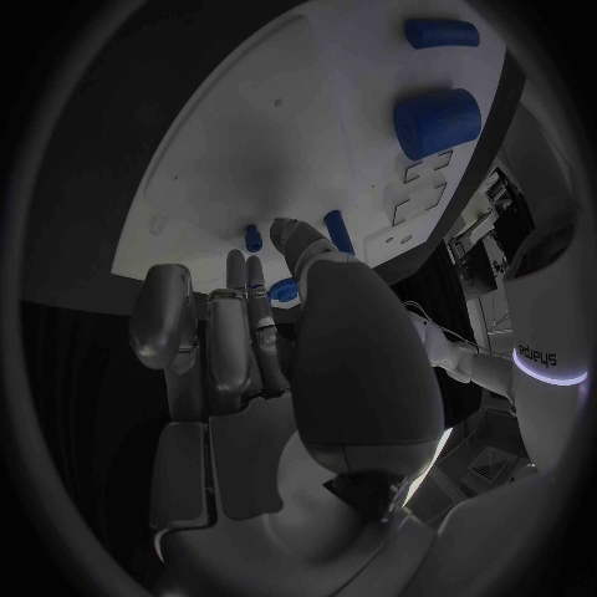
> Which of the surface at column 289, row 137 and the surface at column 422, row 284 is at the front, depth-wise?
the surface at column 289, row 137
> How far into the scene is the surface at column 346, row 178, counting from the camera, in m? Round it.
0.11 metres
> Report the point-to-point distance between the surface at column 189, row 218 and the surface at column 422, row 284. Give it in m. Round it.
1.46 metres
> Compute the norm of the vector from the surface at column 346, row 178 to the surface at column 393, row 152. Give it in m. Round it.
0.06 metres
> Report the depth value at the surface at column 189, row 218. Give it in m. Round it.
0.09 metres
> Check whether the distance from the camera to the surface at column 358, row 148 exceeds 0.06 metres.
yep
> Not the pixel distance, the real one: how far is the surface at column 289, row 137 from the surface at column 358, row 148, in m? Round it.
0.06 metres
